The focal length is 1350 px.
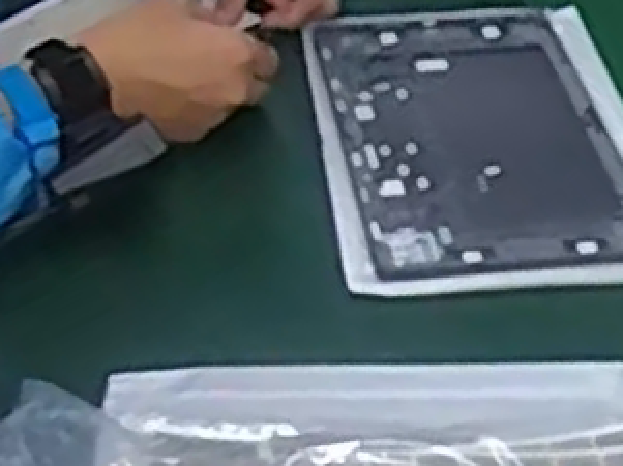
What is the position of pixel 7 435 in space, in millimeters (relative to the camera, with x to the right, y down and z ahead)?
(-138, 92, 615)

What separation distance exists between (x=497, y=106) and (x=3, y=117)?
32.3 centimetres

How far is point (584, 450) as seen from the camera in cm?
63.9

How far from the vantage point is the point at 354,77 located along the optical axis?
2.951 feet

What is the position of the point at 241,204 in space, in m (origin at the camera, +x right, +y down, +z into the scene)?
(-0.041, -0.017, 0.792)

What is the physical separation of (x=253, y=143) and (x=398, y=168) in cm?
9.1

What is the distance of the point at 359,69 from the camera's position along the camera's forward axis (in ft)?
2.97

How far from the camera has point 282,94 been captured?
2.765 feet

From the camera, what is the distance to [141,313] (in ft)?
2.71

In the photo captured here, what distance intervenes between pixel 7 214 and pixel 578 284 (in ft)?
1.04

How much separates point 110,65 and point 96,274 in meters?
0.12

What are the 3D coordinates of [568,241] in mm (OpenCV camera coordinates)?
(147, 5, 775)

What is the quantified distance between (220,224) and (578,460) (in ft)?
0.87

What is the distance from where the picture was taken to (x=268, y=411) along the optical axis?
67.4 cm

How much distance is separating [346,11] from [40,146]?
0.984 feet

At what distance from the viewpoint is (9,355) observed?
827 millimetres

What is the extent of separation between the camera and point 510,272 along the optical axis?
0.76 meters

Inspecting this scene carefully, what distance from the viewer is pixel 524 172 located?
0.83 m
